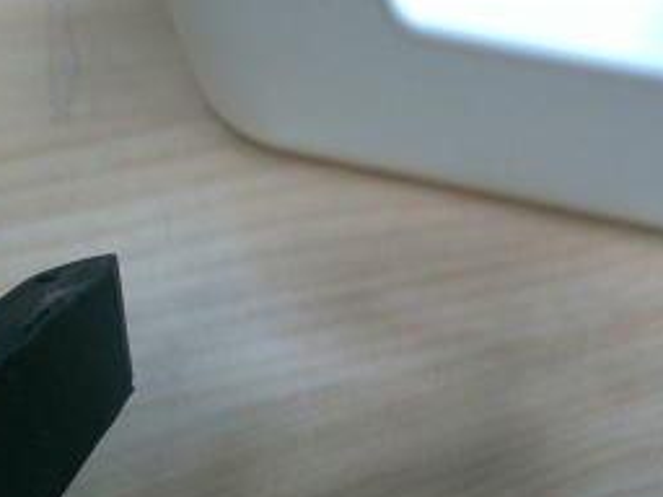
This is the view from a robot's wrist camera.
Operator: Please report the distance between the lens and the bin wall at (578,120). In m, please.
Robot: 0.127 meters
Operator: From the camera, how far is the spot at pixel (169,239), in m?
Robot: 0.150 meters
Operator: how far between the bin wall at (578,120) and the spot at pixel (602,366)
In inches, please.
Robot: 2.5 inches
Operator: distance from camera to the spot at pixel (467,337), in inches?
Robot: 5.7 inches
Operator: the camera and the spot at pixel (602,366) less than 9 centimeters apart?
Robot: No
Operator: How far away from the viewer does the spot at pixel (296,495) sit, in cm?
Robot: 12.7 centimeters
